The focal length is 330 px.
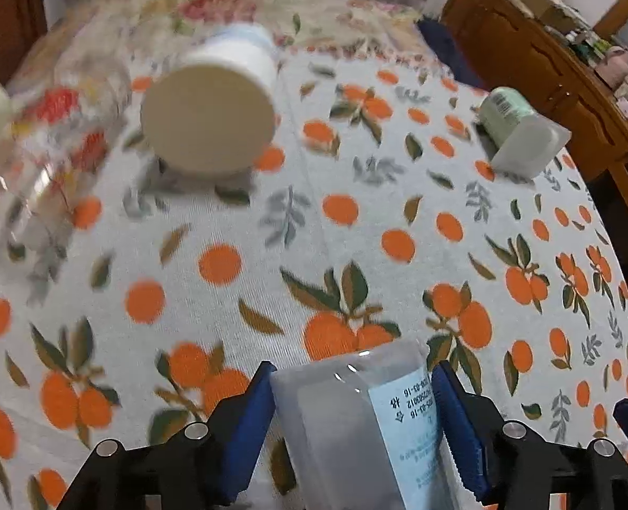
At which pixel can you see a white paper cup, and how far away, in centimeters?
(215, 112), 13.7 centimeters

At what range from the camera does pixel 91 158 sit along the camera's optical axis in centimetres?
14.9

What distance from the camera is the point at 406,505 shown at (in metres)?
0.072

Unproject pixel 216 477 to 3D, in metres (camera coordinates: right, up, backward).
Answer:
(-0.026, -0.052, -0.062)

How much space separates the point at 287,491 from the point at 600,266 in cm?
32.8

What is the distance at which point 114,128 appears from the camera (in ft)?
0.576

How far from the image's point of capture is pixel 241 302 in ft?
0.487

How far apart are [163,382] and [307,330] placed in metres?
0.072

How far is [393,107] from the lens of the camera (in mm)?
235

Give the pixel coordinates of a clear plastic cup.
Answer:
[373,460]

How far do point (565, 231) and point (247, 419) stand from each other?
11.57 inches

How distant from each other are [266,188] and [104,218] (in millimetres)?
94

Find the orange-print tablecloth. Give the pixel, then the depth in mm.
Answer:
[389,202], 191 mm

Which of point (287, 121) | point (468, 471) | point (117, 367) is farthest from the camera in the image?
point (287, 121)

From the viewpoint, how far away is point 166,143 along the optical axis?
14.9 cm

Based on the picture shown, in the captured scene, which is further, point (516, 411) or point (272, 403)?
point (516, 411)

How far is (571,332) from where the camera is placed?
0.182m

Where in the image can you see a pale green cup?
(520, 133)

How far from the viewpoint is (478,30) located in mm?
1348

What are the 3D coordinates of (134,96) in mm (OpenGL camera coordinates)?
(-136, 119, -193)

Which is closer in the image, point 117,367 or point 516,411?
point 117,367
